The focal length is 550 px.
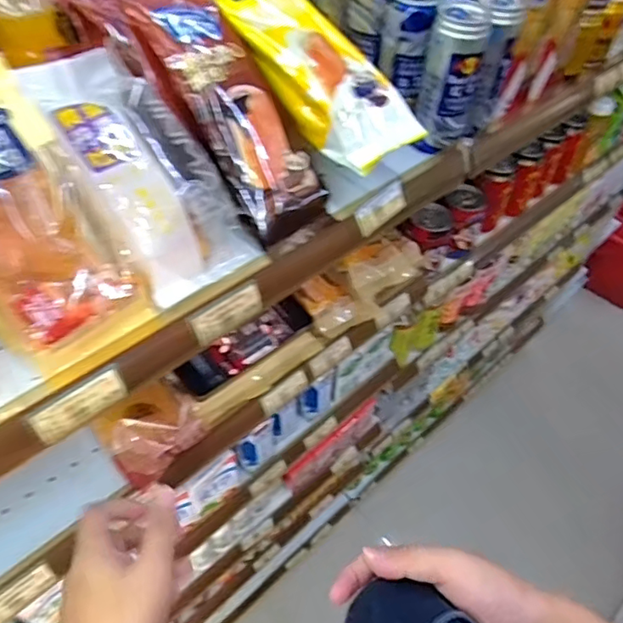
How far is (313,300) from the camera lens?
2.116 feet

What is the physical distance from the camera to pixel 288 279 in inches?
18.47

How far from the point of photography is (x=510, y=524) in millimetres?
2120

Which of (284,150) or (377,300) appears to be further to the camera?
(377,300)

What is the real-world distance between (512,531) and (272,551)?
1.40 metres

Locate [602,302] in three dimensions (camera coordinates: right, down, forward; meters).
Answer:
(1.210, -0.037, 2.247)

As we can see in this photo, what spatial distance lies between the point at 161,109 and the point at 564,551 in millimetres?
2152

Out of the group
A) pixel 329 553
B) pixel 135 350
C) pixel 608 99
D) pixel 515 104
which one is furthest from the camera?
pixel 329 553

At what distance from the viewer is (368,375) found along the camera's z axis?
860mm

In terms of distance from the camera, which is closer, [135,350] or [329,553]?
[135,350]

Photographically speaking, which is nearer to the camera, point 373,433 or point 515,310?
point 373,433

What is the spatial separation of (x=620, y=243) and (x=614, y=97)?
1.26m

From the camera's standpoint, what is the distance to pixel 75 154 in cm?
37.4

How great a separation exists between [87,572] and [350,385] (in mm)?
493

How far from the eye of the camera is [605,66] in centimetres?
71.3

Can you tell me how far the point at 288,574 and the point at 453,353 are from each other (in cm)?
65.1

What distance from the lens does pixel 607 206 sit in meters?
1.31

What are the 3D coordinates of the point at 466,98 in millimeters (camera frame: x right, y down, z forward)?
(146, -202, 514)

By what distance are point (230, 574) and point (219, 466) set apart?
0.48 meters

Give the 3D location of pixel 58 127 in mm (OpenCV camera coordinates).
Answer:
(-170, -123, 373)

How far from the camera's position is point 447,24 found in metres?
0.47

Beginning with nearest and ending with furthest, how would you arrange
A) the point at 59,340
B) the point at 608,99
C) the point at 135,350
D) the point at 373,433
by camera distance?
1. the point at 59,340
2. the point at 135,350
3. the point at 608,99
4. the point at 373,433

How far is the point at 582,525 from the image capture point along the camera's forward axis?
1.96m
